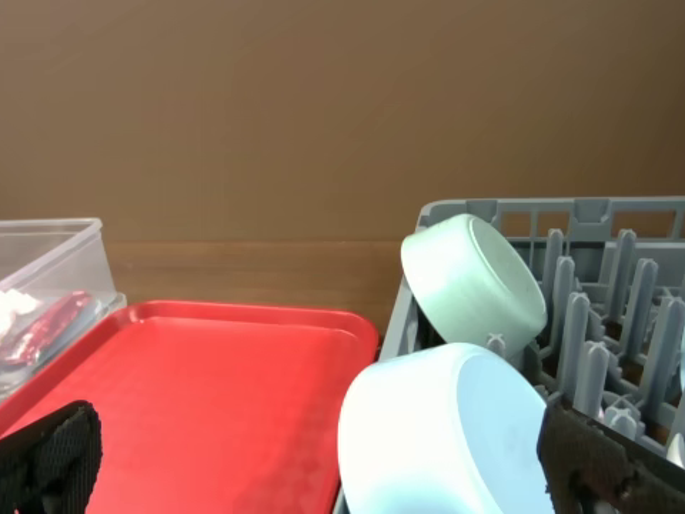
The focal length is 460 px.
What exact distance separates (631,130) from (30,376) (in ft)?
2.248

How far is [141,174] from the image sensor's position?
0.674 meters

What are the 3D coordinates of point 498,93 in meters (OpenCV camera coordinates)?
(0.181, -0.190, 0.545)

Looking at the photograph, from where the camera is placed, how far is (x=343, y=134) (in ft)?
1.957

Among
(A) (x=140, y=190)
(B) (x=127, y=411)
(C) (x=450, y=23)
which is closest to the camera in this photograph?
(B) (x=127, y=411)

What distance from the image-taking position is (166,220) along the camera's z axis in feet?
2.302

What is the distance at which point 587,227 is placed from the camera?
43.9 cm

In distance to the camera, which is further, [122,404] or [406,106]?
[406,106]

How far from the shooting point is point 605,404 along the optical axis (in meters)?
0.309

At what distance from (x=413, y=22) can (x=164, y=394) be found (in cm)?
47.0

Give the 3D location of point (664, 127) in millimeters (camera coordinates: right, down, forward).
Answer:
(359, -145, 531)

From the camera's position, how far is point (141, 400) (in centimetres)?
38.5

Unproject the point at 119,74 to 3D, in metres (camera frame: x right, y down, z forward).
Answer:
(-0.305, -0.249, 0.613)

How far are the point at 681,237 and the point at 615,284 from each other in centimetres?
7.5

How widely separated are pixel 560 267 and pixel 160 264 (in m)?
0.509

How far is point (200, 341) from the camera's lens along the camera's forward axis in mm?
456

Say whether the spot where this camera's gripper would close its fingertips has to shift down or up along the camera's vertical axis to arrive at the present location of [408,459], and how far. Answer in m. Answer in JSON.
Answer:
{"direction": "down", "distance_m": 0.041}

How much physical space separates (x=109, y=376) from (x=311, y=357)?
0.191 metres

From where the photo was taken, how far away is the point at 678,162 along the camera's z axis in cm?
54.5

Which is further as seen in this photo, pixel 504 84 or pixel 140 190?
pixel 140 190

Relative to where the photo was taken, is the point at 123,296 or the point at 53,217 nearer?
the point at 123,296

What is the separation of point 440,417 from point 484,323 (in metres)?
0.146

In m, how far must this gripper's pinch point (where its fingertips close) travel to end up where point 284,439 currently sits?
0.262

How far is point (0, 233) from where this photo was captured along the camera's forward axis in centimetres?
55.0

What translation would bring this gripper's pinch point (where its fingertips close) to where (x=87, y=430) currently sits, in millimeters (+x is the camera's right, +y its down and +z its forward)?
(-45, -1, -7)

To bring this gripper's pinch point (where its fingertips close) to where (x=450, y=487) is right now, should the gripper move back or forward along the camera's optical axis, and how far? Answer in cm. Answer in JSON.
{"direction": "forward", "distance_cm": 7.1}

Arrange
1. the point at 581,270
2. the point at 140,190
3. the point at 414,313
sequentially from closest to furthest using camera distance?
the point at 414,313 → the point at 581,270 → the point at 140,190
